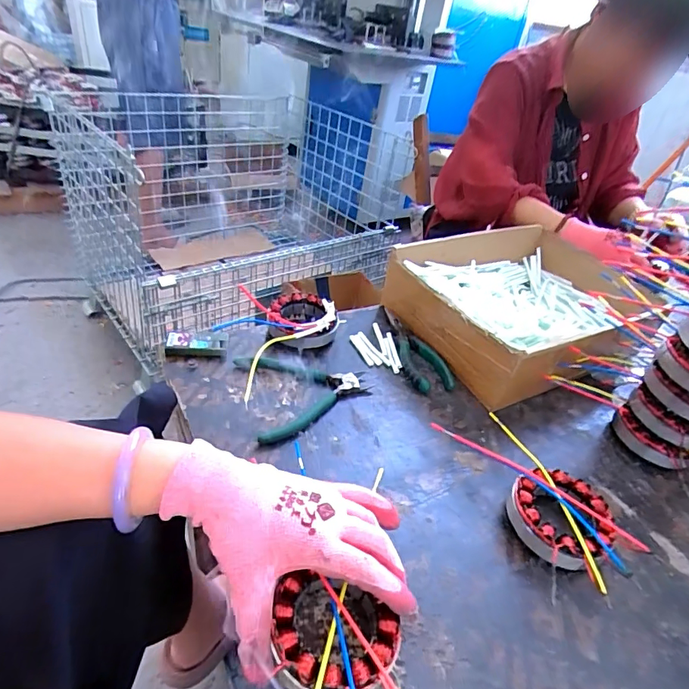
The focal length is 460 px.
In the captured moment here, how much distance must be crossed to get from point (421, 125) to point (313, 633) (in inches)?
45.05

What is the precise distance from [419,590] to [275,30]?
2.053 m

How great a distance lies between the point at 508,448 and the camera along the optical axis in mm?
490

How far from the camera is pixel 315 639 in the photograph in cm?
31.8

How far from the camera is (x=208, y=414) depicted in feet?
1.510

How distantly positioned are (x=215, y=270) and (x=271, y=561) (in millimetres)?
910

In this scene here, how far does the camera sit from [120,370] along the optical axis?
51.75 inches

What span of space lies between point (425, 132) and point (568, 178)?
0.377 m

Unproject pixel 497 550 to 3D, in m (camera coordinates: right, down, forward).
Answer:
(0.130, 0.176, 0.395)

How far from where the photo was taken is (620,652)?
343 millimetres

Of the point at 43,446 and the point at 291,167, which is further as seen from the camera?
the point at 291,167

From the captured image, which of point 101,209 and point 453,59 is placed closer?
point 101,209

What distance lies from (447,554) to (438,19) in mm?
1923

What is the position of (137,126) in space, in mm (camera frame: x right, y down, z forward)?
(-657, -693, 1466)

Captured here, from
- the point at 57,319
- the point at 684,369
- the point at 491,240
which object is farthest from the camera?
the point at 57,319

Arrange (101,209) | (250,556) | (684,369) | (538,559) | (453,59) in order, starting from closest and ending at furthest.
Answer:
(250,556)
(538,559)
(684,369)
(101,209)
(453,59)

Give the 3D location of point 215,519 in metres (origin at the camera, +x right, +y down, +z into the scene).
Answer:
(-0.082, 0.111, 0.294)

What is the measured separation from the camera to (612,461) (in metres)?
0.502

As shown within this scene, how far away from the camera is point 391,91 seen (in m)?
1.756

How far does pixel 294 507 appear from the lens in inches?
11.95

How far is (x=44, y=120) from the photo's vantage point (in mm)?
1803

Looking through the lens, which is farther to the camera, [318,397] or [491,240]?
[491,240]

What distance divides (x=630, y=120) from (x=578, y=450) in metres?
0.890
